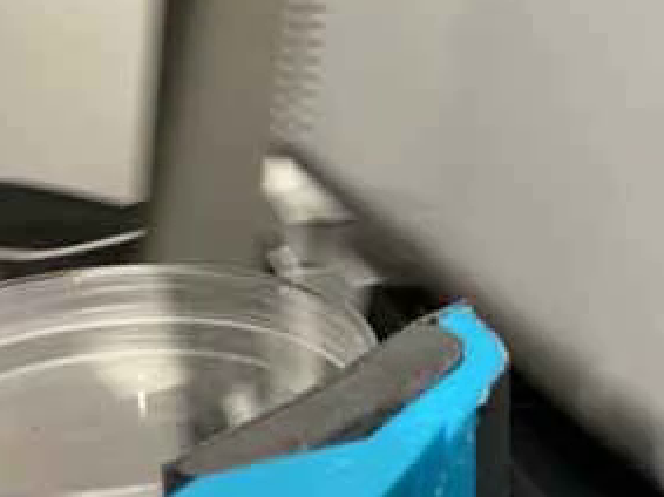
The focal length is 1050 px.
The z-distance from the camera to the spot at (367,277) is 47 centimetres.
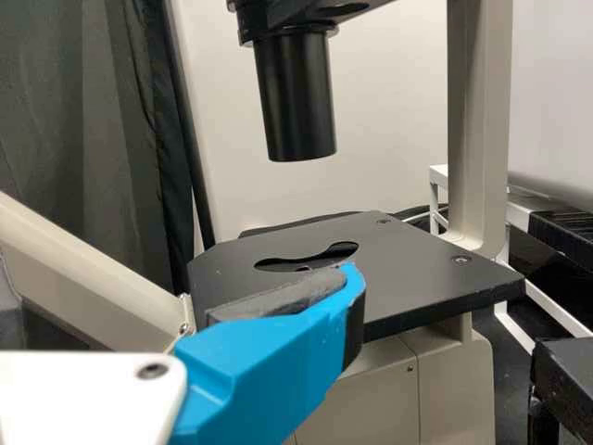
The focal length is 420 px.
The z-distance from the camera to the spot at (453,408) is 29 centimetres.
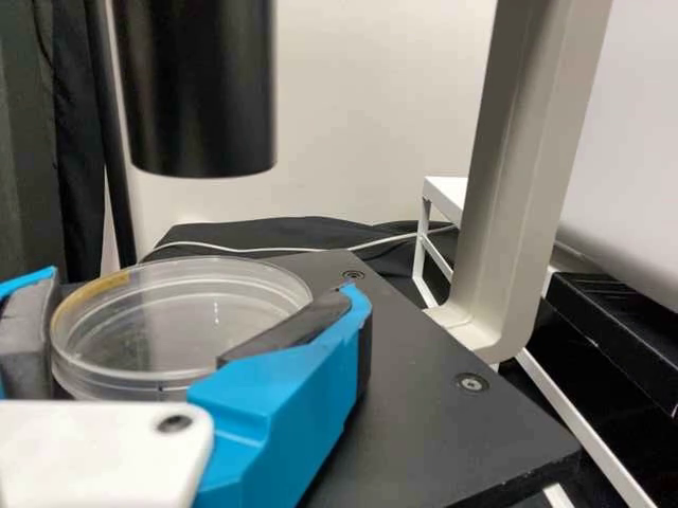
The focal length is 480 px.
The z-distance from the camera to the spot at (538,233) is 21 centimetres.
